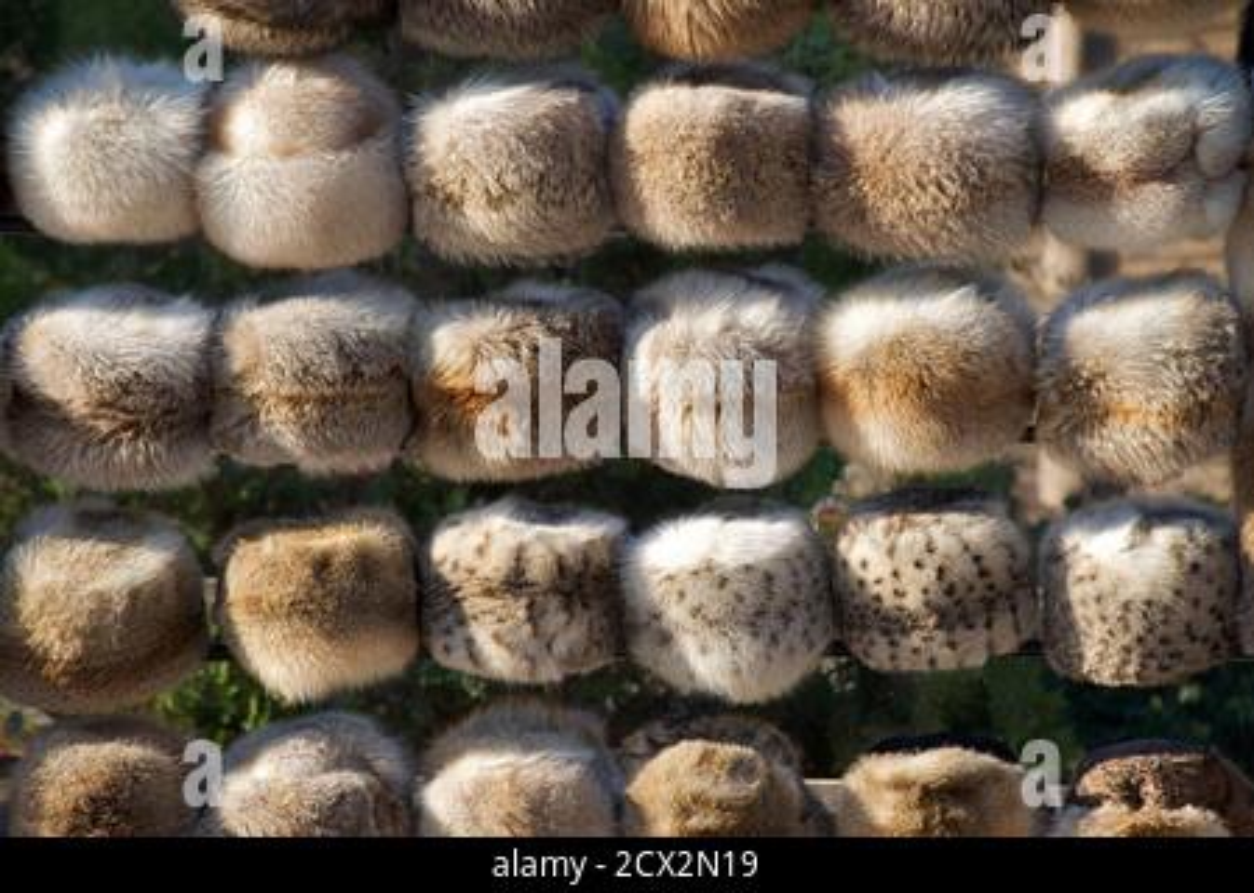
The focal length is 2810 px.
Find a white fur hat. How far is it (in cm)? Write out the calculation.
Pixel: (303, 166)
Edge pixels: (297, 269), (311, 62)
Apparent span = sqrt((311 - 297)**2 + (269 - 62)**2) = 207 px
Physical span ~ 23.2 cm
Depth = focal length * physical span / apparent span = 2810 * 23.2 / 207 = 314.9 cm
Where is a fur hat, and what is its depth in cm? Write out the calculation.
Pixel: (928, 166)
Edge pixels: (816, 166), (1040, 166)
Apparent span = 1040 - 816 = 224 px
Physical span ~ 24.9 cm
Depth = focal length * physical span / apparent span = 2810 * 24.9 / 224 = 312.4 cm
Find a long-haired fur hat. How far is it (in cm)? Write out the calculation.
Pixel: (512, 168)
Edge pixels: (414, 196), (607, 143)
Apparent span = sqrt((607 - 414)**2 + (196 - 143)**2) = 200 px
Physical span ~ 22.4 cm
Depth = focal length * physical span / apparent span = 2810 * 22.4 / 200 = 314.7 cm
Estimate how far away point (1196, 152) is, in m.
3.109
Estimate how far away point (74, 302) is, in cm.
321.5
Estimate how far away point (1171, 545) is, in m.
3.165
